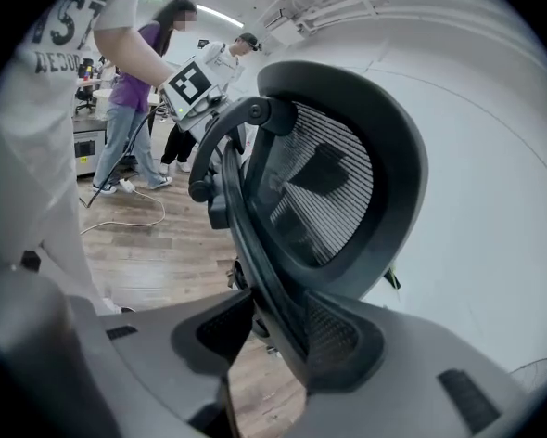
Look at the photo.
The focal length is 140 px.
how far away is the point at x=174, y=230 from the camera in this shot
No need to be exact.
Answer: Approx. 99 cm.
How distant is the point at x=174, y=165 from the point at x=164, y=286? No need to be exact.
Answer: Approx. 153 cm.
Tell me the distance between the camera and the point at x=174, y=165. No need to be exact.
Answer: Approx. 155 cm.
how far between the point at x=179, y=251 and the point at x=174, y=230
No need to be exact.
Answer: Approx. 20 cm.
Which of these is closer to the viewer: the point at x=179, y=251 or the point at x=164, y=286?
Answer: The point at x=164, y=286.
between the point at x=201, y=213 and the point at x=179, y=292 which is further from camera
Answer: The point at x=201, y=213.
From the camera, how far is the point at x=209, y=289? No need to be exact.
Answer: Approx. 84 cm.
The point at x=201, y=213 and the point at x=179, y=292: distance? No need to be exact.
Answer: Approx. 76 cm.
